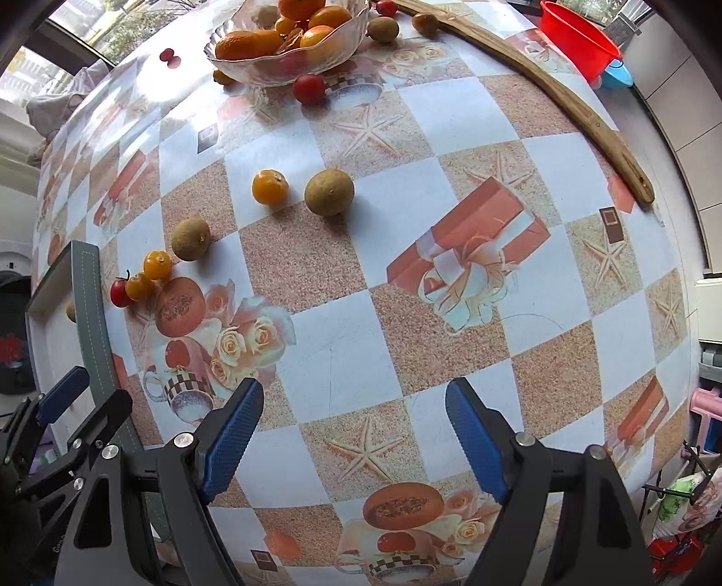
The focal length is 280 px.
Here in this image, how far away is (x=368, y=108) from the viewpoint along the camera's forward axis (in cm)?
16.3

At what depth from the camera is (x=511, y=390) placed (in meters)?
0.14

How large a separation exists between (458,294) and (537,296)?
0.167 ft

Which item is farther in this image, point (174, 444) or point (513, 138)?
point (513, 138)

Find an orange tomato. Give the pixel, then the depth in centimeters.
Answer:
(270, 186), 14.8 centimeters

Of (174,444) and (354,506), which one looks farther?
(354,506)

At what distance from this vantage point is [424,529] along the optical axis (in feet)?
0.45

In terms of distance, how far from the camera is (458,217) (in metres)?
0.15

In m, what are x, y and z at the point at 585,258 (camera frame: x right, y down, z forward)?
(0.146, -0.025, 0.141)

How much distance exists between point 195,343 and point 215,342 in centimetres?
1.8

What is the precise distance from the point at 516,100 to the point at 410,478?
10.74 inches

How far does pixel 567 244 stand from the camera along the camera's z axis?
5.63 inches

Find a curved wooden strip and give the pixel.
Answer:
(544, 86)

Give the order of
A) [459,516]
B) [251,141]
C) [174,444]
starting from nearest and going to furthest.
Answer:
[174,444]
[459,516]
[251,141]

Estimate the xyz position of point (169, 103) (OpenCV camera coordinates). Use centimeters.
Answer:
(-18.9, -19.6, 18.8)

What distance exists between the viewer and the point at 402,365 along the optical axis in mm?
151

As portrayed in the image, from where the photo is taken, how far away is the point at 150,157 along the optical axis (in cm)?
18.5

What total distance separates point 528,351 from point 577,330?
0.04m

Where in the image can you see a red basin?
(579, 37)

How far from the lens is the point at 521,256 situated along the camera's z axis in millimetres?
147
